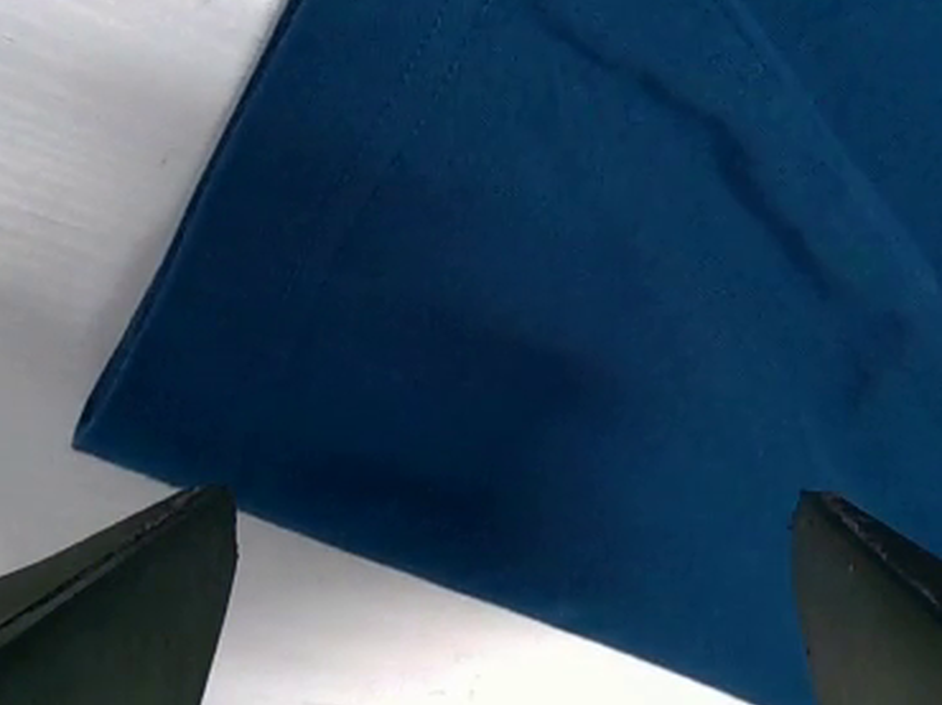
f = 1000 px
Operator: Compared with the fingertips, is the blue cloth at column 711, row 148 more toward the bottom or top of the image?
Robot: top
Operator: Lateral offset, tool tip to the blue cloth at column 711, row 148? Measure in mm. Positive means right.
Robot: 36
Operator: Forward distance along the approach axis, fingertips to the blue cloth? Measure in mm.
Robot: 73
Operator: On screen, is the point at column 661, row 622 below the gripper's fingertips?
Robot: yes
